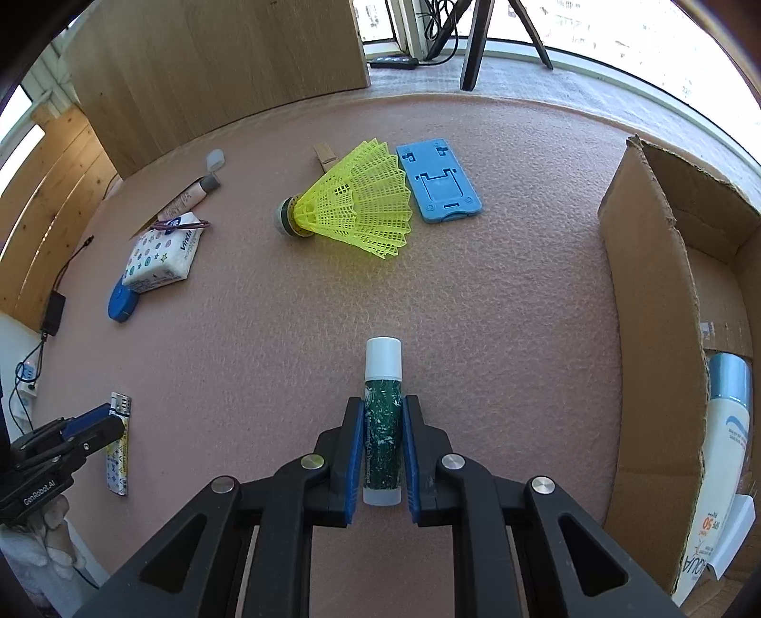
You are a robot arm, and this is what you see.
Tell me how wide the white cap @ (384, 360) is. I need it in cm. About 1.5 cm, judging by the image.
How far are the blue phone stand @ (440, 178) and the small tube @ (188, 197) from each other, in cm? The distance is about 22.4 cm.
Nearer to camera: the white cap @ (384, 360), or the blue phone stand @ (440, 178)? I'd say the white cap.
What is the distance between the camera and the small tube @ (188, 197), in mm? Looks like 210 mm.
